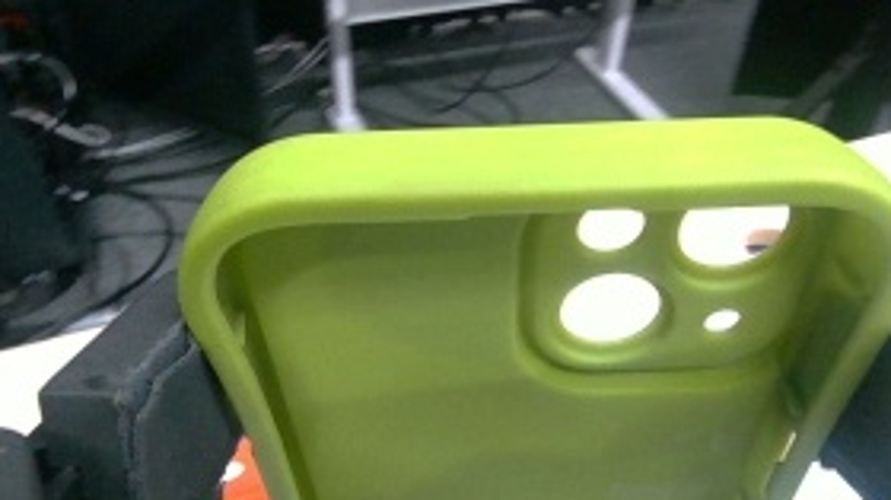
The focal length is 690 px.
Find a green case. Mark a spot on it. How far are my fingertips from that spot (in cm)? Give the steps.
Where the fingertips would meet: at (520, 294), depth ≈ 11.4 cm
Green case: at (533, 466), depth ≈ 9.4 cm
Ahead = object depth − fingertip depth = 9.4 − 11.4 = -2.0 cm
Right of the fingertips ≈ 0.0 cm
Down from the fingertips ≈ 2.2 cm
Straight-line distance = √(ahead² + right² + down²) = √((-2.0)² + 0.0² + 2.2²) = 3.0 cm
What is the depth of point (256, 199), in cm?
6.3
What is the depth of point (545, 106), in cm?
184.3
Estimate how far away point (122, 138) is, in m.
1.69
